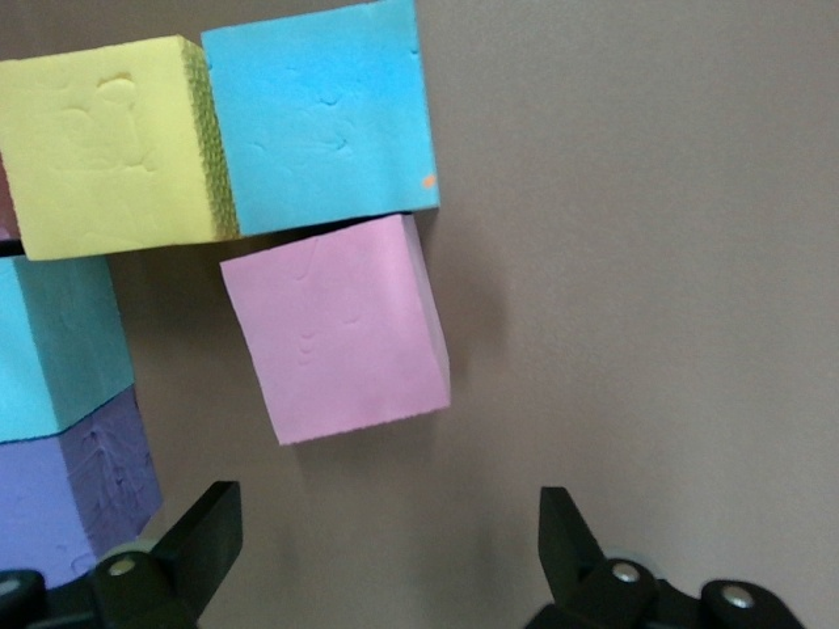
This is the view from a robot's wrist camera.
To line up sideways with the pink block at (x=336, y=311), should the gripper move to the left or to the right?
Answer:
left
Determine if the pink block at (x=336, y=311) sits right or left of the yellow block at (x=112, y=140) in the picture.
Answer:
right
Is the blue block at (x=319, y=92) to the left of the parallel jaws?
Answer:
Yes
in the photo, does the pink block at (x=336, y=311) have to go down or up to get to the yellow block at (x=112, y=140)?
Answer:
up
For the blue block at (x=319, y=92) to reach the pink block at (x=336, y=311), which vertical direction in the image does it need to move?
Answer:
down
